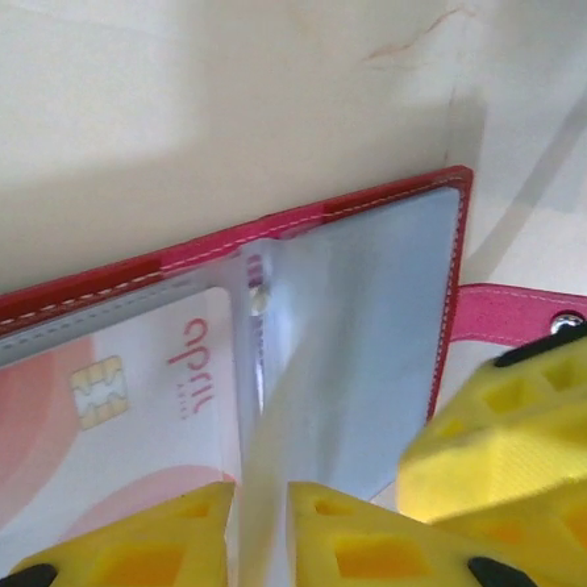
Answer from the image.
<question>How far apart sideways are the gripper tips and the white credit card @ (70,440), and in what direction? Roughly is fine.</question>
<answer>left 3 cm</answer>
